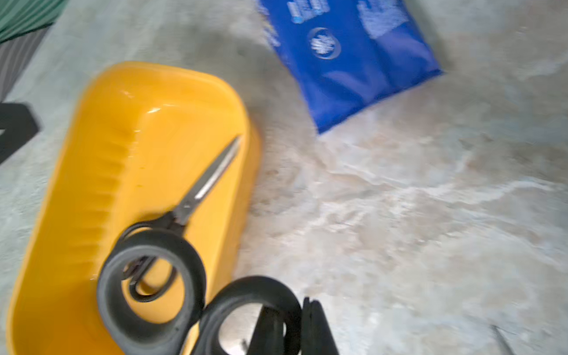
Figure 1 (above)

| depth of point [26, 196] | 33.4cm |
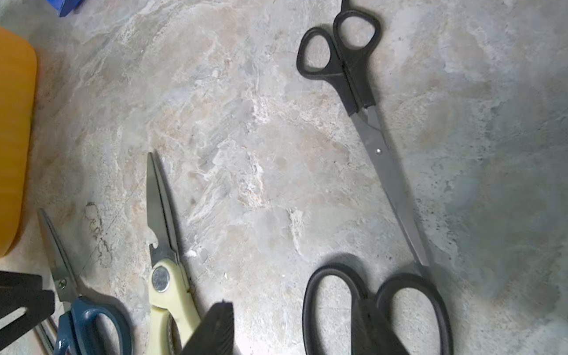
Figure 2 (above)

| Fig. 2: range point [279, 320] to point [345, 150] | 9.8cm |
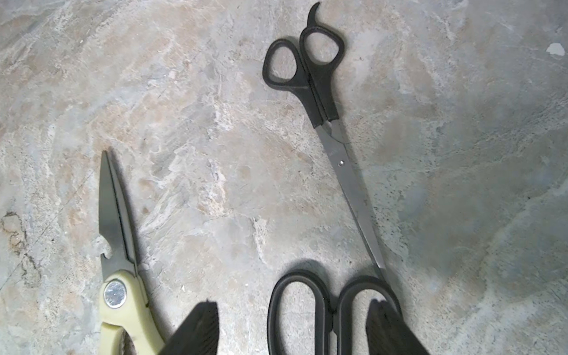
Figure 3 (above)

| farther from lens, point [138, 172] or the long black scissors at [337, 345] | point [138, 172] |
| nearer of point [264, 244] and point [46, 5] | point [264, 244] |
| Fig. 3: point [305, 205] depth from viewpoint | 17.8cm |
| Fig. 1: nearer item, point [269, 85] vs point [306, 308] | point [306, 308] |
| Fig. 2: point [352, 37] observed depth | 17.3cm |
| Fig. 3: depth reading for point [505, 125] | 16.1cm |
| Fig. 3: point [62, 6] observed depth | 22.6cm |
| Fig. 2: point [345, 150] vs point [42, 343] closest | point [345, 150] |
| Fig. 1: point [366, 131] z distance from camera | 25.2cm |
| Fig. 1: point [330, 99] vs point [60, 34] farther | point [60, 34] |
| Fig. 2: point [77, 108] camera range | 27.1cm |
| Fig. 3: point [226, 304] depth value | 18.1cm |
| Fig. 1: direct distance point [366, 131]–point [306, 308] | 18.7cm |
